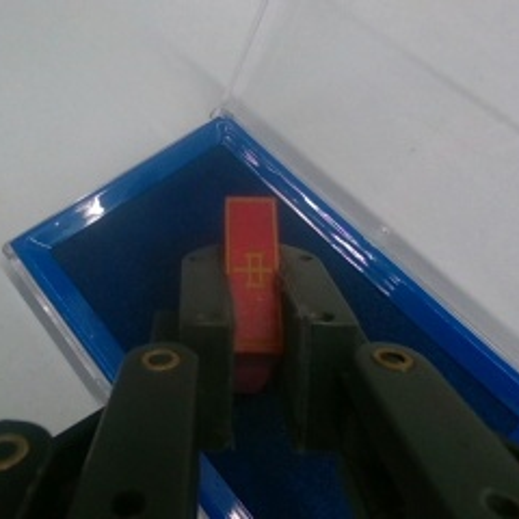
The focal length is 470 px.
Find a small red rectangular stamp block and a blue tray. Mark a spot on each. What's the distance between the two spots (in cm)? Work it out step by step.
Small red rectangular stamp block: pixel (251, 223), depth ~ 10.2 cm
Blue tray: pixel (96, 260), depth ~ 13.4 cm
Difference across the image ~ 4.2 cm
Depth difference = 13.4 - 10.2 = 3.2 cm
Straight-line distance = sqrt(difference across the image**2 + depth difference**2) = sqrt(4.2**2 + 3.2**2) = 5.3 cm
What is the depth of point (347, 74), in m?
0.20
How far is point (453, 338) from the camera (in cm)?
12.4
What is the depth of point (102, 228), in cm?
14.0
